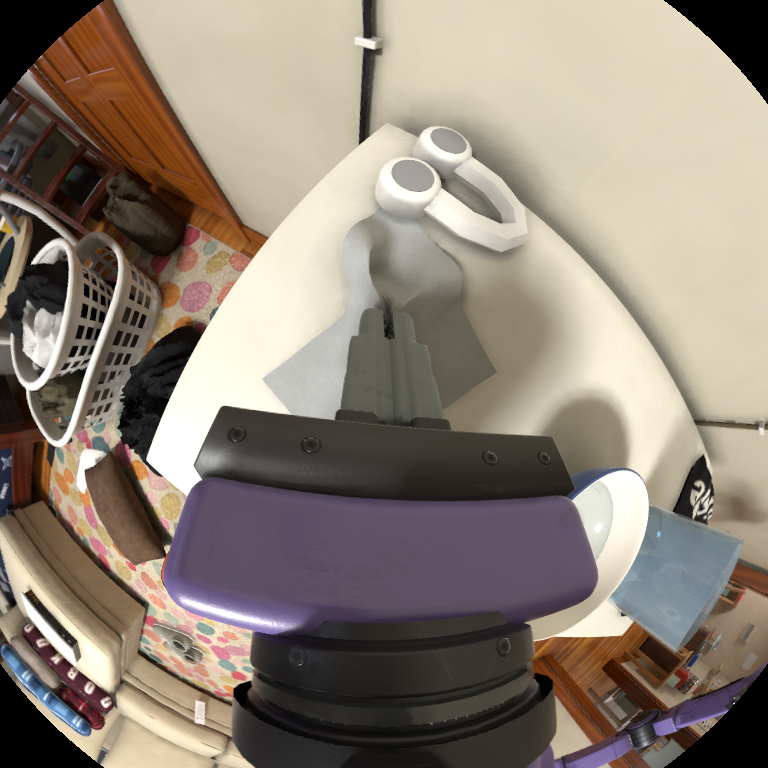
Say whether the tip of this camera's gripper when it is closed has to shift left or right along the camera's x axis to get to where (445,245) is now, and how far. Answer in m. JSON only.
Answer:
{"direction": "right", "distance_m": 0.046}

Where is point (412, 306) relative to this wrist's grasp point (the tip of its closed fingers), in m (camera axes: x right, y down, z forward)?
(0.017, -0.017, 0.007)

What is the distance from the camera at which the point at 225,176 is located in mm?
466

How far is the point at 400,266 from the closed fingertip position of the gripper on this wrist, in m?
0.057

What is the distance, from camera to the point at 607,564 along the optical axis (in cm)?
16.5

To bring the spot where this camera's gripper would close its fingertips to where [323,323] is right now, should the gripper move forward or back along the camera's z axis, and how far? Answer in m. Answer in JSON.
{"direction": "forward", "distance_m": 0.031}

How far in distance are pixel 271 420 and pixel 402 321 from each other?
0.087m

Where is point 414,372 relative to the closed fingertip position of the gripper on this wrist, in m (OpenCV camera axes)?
(0.011, 0.023, -0.047)

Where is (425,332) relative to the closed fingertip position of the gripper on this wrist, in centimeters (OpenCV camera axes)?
(2.7, -0.6, 2.9)

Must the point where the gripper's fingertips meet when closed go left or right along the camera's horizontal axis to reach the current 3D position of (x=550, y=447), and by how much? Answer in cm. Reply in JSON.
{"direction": "right", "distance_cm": 4.9}

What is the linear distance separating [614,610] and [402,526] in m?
0.502

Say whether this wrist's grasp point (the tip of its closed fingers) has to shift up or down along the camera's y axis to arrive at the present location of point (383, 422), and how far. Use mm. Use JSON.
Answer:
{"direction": "down", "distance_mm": 39}

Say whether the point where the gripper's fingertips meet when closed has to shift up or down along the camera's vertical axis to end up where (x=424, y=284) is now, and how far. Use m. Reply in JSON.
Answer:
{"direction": "up", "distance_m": 0.033}

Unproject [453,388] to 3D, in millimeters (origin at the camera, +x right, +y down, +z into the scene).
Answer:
(47, 3, 192)

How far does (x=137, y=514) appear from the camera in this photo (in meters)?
0.708

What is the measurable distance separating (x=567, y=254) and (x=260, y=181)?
0.554 m

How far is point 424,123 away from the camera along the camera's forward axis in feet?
0.607

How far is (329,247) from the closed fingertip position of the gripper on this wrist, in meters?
0.084

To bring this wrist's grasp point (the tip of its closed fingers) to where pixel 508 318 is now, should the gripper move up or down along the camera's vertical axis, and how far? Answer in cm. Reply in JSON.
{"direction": "up", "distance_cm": 2.2}

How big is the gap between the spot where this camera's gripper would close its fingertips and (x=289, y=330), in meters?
0.069
